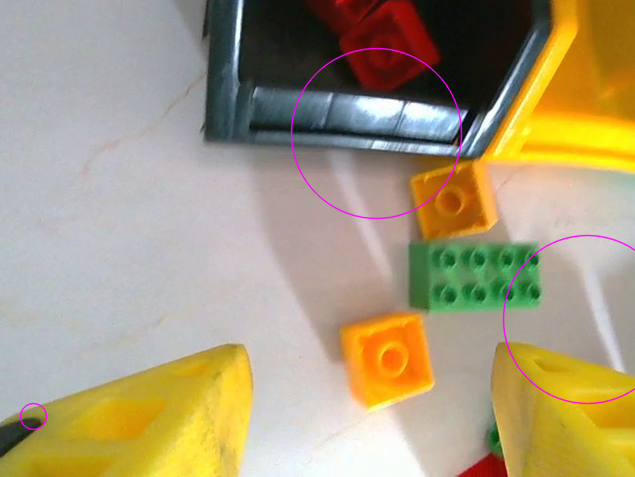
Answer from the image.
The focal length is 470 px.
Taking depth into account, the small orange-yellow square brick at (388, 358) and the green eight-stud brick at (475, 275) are 56 millimeters apart.
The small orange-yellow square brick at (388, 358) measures 35 millimeters across.
